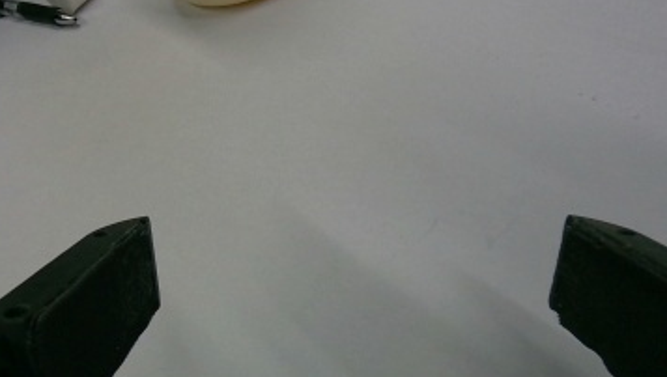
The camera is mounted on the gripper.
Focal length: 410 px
(1) please estimate depth for point (454, 178)
Reply in plain English.
Solution: Close to 14.8cm.
(2) please estimate depth for point (305, 150)
Reply in plain English.
Solution: Close to 16.8cm.
(3) please estimate depth for point (266, 202)
Reply in plain English.
Solution: Close to 15.6cm.
(4) please estimate depth for point (34, 140)
Reply in plain English.
Solution: Close to 20.4cm.
(5) please estimate depth for point (73, 111)
Reply in plain English.
Solution: Close to 21.3cm.
(6) please estimate depth for point (185, 295)
Reply in plain English.
Solution: Close to 13.8cm.
(7) distance from point (305, 150) to point (266, 202)? Reply in plain English.
Solution: They're about 2.8cm apart.
